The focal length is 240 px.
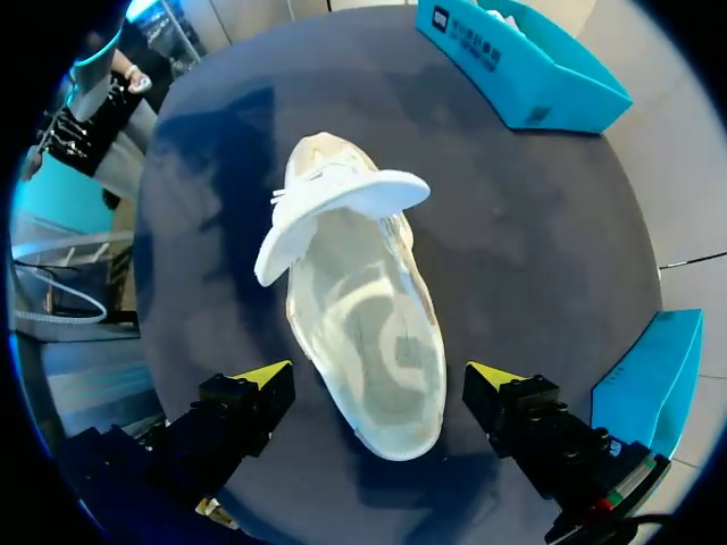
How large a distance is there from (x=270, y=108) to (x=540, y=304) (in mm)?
462

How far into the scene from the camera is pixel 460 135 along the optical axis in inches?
10.26

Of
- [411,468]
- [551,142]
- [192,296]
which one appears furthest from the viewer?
[551,142]

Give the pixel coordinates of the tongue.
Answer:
[378,194]

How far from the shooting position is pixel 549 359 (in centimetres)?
23.0

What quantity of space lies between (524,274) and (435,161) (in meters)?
0.168

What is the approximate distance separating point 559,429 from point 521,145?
1.165 ft

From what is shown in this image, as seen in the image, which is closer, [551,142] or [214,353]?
[214,353]

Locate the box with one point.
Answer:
(523,68)

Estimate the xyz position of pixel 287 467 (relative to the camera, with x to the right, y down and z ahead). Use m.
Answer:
(-0.115, 0.236, 0.215)

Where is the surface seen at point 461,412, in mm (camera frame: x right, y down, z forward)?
(91, 148, 225)

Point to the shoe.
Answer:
[369,329]

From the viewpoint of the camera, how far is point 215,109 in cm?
27.4

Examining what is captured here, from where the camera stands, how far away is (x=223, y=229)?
0.811 ft

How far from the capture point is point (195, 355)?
0.230m

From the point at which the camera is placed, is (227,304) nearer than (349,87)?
Yes

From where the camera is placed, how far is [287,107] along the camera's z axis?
0.879 feet

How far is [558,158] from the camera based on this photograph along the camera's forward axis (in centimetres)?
26.0

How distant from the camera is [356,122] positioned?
26.3 cm

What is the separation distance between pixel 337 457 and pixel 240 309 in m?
0.205
